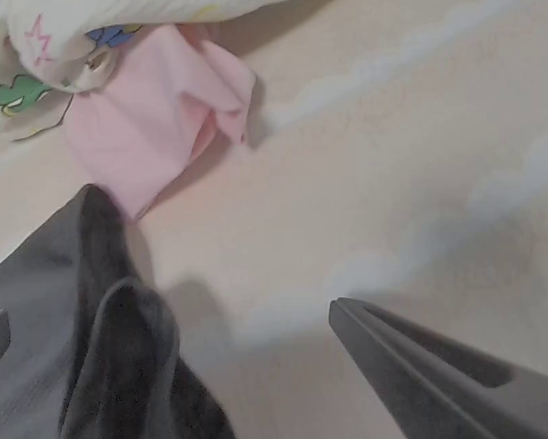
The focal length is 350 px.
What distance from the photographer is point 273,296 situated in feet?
0.42

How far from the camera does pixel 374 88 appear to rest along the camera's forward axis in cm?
15.3

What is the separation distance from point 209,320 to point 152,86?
0.10 meters

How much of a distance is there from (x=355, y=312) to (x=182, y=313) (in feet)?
0.21

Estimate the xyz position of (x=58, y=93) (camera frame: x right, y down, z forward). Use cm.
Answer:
(-12.3, -7.1, 16.9)

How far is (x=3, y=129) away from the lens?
167mm

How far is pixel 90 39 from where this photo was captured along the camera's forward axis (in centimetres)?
12.3

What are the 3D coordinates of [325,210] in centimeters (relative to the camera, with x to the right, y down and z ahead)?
(1.9, -0.3, 13.8)

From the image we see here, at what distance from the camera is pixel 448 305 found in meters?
0.12

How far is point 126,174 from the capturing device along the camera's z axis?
14.7cm

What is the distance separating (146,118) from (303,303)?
0.10 m

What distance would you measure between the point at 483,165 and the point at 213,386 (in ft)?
0.41

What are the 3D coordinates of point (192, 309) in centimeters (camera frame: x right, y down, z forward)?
(-2.9, 3.4, 13.2)

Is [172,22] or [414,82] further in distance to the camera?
[414,82]

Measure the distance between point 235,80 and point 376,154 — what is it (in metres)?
0.07

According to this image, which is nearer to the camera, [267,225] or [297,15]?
[267,225]

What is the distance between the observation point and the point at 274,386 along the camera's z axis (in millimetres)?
118

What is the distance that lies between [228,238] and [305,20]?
0.13m

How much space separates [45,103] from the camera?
16.8 centimetres

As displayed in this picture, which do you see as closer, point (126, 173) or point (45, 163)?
point (126, 173)

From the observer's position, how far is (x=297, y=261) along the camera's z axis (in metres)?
0.13
